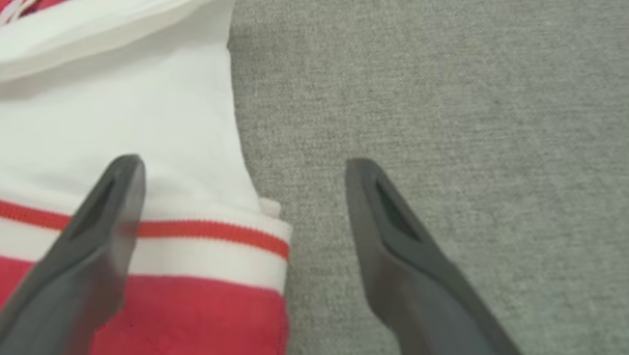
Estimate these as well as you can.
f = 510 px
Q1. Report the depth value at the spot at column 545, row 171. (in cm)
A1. 14 cm

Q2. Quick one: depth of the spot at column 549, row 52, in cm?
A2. 17 cm

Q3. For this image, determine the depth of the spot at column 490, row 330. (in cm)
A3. 8 cm

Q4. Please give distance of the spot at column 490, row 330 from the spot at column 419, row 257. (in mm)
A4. 15 mm

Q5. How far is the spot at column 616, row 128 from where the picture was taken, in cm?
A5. 15 cm

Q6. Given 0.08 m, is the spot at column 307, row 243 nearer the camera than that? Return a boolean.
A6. false

